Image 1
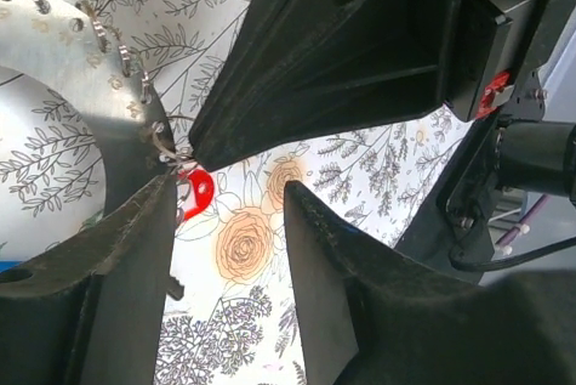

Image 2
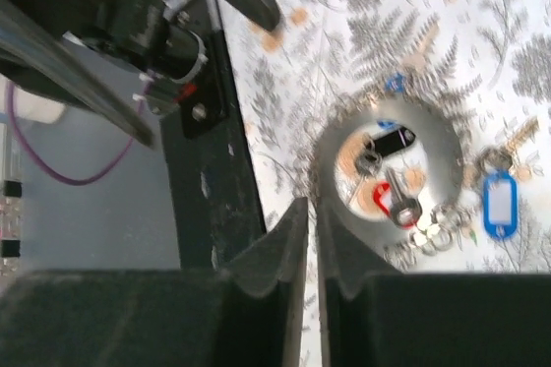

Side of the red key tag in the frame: right.
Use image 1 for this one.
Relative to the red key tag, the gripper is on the right.
